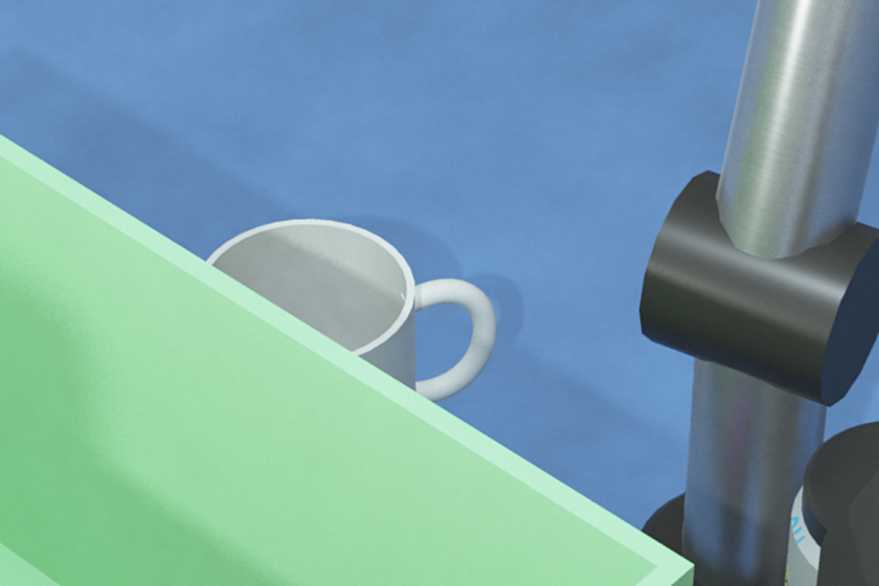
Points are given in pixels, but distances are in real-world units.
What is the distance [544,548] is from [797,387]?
151 mm

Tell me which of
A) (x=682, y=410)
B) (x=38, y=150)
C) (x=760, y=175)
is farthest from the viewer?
(x=38, y=150)

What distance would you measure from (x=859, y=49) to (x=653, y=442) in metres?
0.293

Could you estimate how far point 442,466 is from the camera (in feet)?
3.422

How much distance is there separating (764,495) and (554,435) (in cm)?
17.2

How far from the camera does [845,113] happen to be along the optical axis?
110.4cm

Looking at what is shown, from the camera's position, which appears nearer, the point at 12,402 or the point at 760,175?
the point at 760,175

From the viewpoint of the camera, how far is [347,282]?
132.5 cm

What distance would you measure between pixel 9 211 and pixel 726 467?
277mm

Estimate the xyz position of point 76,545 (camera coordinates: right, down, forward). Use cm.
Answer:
(-14.1, 9.8, 125.2)

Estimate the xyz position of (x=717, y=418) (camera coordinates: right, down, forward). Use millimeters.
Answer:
(101, 46, 1175)

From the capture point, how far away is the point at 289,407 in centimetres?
109.0

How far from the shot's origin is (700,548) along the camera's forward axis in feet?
4.011

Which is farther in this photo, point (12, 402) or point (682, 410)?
point (682, 410)

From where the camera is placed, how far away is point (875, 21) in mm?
1091

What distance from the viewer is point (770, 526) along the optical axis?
1.203m

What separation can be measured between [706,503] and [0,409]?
0.272 metres

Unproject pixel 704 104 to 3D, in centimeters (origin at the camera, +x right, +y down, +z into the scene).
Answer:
(12.4, -8.8, 151.2)

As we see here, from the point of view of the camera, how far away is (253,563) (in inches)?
45.77

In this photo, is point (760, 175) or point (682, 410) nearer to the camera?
point (760, 175)

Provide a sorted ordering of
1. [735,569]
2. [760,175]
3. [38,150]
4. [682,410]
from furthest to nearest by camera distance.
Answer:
[38,150] > [682,410] > [735,569] > [760,175]

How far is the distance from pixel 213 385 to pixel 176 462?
0.057 m

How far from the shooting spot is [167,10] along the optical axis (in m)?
1.569
